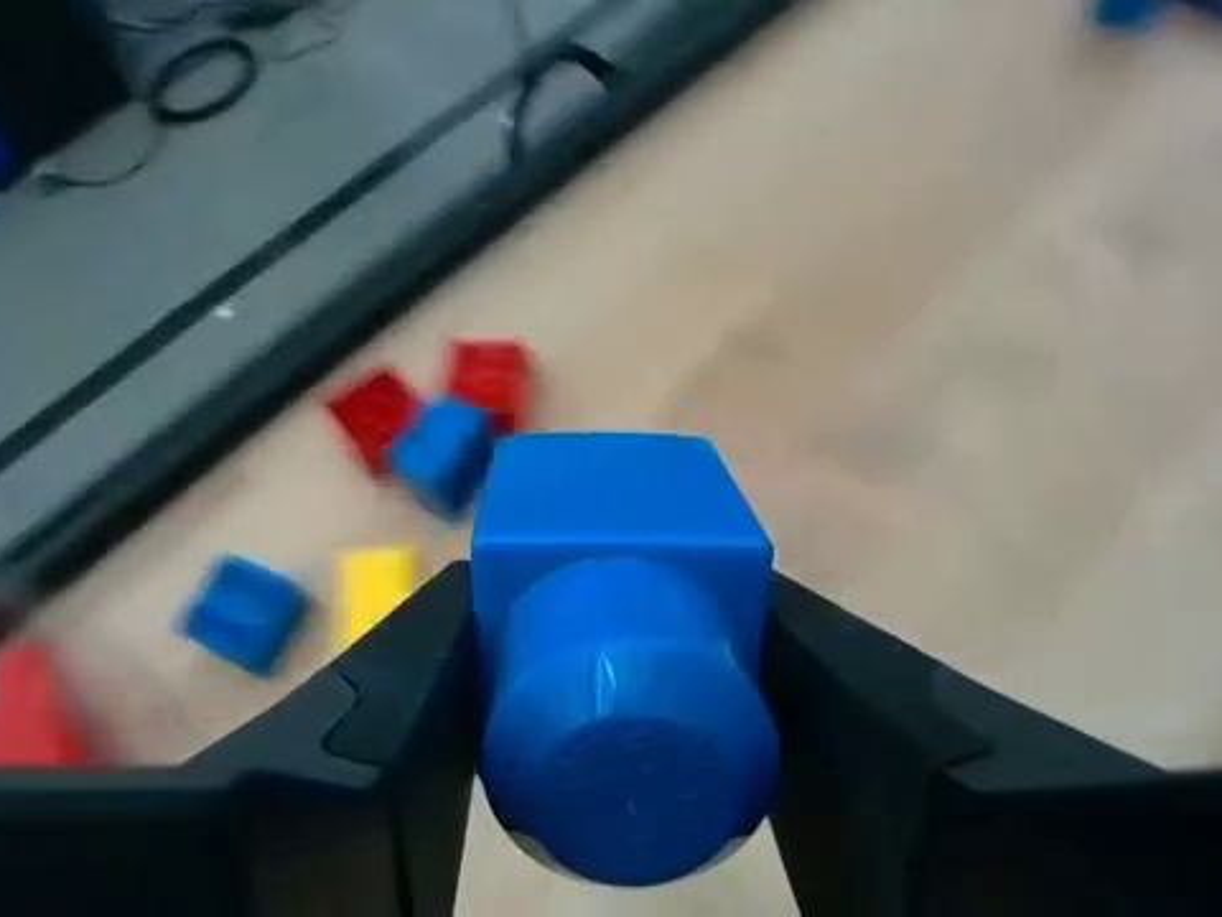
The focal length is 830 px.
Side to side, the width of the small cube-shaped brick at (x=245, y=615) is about 0.034m.
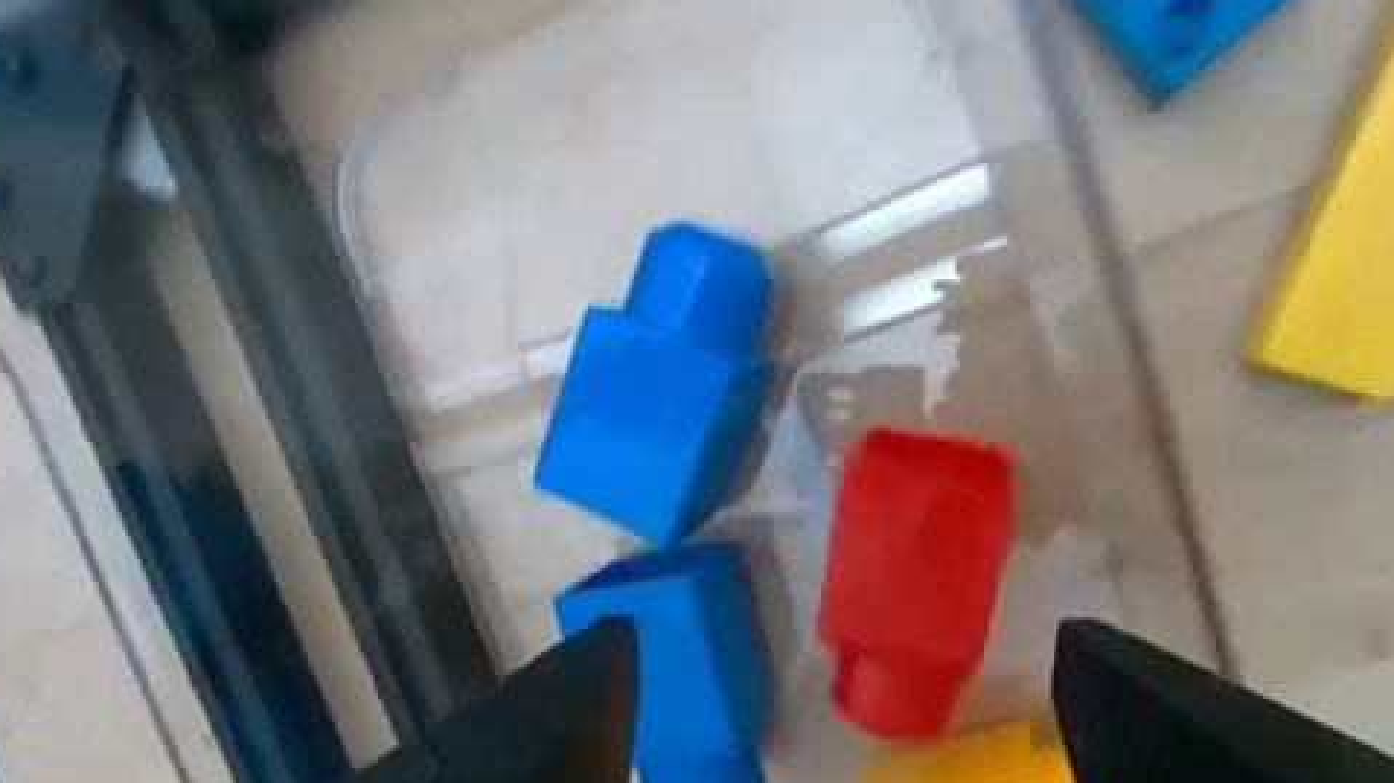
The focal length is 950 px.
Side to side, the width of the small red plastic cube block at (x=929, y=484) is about 0.031m.
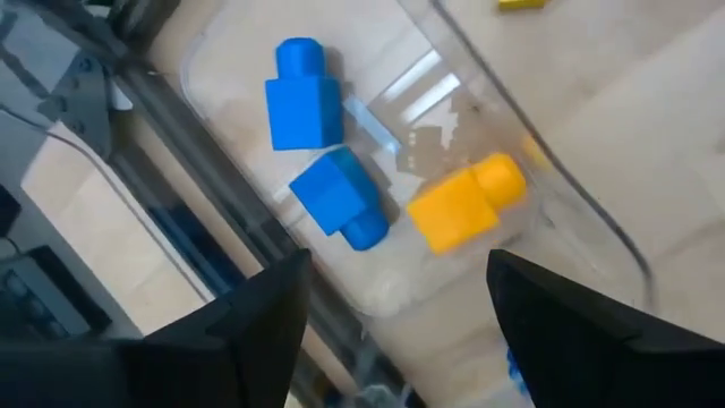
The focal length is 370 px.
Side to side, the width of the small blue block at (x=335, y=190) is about 0.041m.
